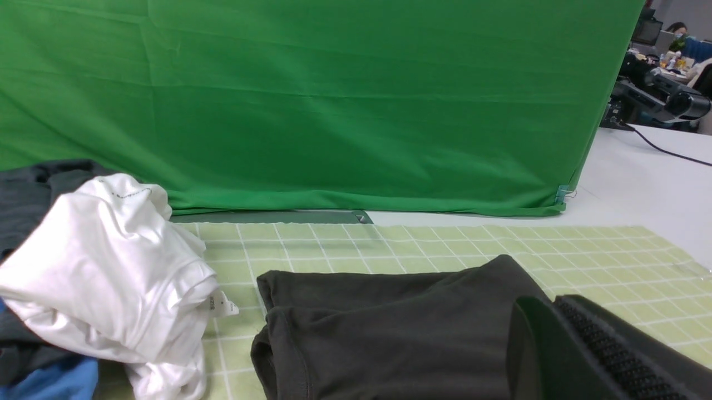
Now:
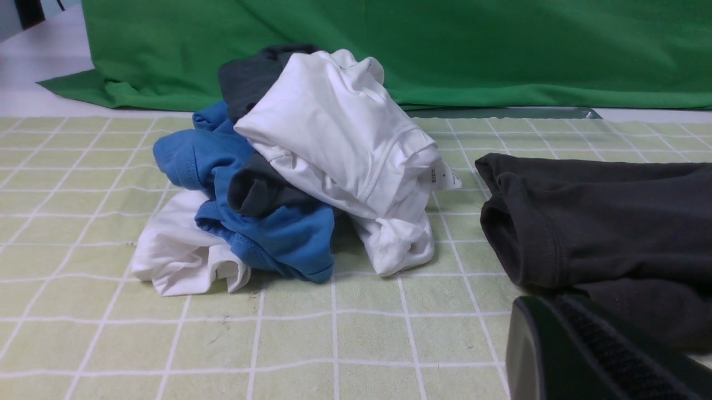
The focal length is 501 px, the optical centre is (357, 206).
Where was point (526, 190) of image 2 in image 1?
[292, 322]
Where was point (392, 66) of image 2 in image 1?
[184, 168]
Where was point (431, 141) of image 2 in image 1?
[209, 273]
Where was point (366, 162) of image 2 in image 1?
[135, 310]
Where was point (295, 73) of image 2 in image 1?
[61, 219]
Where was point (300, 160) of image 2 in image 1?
[61, 315]
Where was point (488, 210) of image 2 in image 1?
[258, 344]
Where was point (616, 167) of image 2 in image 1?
[375, 280]
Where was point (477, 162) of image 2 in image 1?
[258, 278]
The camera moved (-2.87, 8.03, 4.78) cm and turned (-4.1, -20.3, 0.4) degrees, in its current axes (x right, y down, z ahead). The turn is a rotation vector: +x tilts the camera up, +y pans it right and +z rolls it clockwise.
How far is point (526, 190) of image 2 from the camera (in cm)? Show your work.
Same point in image 1: (292, 322)
Lens distortion: small
Corrected for the turn = (292, 322) rotated by (4.1, 20.3, -0.4) degrees = (472, 286)
Disparity in y = 286 - 190 = 96 px
Pixels from centre = 286 - 206 = 80 px
Depth = (focal length * move down - pixels from centre * move ahead) / disparity = (501 * 8.03 - 80 * 4.78) / 96 = (4023.03 - 382.4) / 96 = 3640.63 / 96 = 37.9 cm
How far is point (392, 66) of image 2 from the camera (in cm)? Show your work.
Same point in image 1: (184, 168)
Lens distortion: small
Corrected for the turn = (184, 168) rotated by (4.1, 20.3, -0.4) degrees = (367, 135)
Disparity in y = 135 - 66 = 69 px
Pixels from centre = 135 - 206 = -71 px
Depth = (focal length * move down - pixels from centre * move ahead) / disparity = (501 * 8.03 - (-71) * 4.78) / 69 = (4023.03 - (-339.38)) / 69 = 4362.41 / 69 = 63.2 cm
